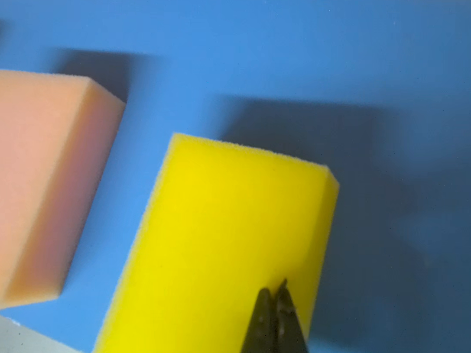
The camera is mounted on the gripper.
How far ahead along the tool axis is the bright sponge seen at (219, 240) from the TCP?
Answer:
0.017 meters
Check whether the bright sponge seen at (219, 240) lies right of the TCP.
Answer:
no
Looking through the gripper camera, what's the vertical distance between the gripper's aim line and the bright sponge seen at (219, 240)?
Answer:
0.008 meters up
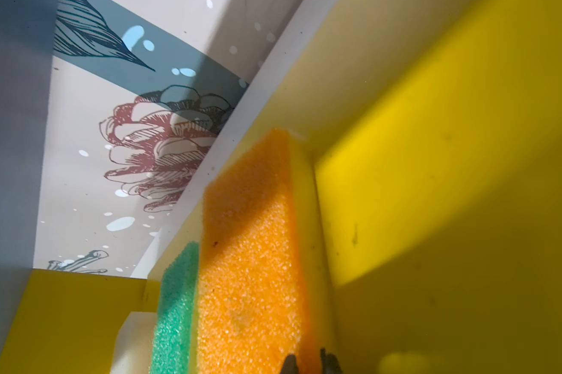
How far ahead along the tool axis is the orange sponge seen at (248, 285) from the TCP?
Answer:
0.036 meters
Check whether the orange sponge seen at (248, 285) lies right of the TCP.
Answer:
no
